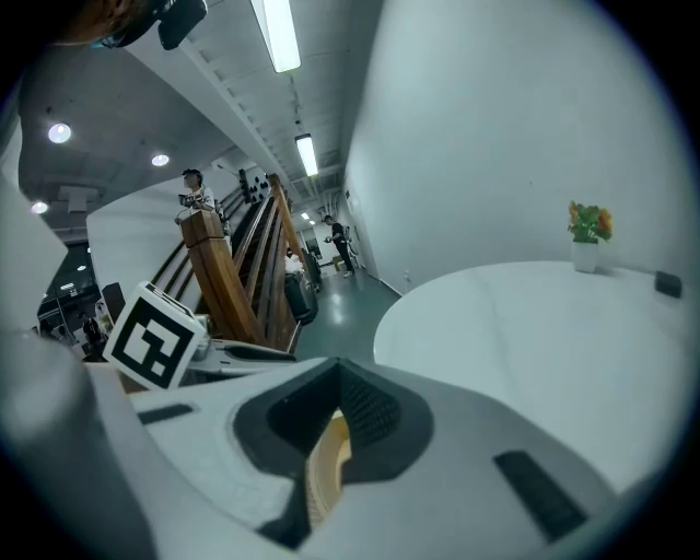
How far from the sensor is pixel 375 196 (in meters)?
1.701

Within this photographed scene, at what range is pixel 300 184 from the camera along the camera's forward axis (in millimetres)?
3070

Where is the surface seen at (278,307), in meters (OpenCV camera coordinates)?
(-0.637, 0.273, 1.555)

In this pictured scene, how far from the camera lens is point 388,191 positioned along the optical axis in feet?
4.399

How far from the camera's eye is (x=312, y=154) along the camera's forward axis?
75.30 inches

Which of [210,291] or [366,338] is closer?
[210,291]

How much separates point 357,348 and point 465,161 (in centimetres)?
151.3

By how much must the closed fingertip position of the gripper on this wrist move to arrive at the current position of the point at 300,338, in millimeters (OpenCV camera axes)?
(-492, 628, 1729)

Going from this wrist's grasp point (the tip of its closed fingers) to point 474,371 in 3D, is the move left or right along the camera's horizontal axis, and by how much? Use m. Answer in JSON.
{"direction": "right", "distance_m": 0.163}

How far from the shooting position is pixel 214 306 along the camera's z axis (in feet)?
2.488

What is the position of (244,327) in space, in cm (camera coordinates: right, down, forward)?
(-53.4, 25.7, 80.1)

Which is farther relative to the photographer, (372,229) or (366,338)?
(372,229)

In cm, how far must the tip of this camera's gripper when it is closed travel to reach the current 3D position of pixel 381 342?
18.6

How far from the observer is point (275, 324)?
54.38 inches

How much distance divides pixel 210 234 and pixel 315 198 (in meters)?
3.279

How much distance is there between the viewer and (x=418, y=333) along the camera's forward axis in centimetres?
25.9

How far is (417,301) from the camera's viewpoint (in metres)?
0.361

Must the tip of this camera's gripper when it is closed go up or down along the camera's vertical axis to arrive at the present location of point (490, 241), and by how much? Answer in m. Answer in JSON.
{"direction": "up", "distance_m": 0.213}

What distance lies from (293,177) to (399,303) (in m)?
3.444

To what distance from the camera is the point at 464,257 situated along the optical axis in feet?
2.397

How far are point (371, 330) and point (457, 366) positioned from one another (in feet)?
5.005

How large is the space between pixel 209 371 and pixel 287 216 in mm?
2777

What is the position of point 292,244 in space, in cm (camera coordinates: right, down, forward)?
(-82.8, -58.6, 261.2)

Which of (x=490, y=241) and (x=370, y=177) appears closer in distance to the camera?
(x=490, y=241)

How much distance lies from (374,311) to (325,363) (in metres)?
1.938

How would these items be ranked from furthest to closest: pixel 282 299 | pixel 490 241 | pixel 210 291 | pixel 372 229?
1. pixel 372 229
2. pixel 282 299
3. pixel 210 291
4. pixel 490 241

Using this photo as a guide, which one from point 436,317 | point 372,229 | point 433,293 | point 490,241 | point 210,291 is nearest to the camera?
point 436,317
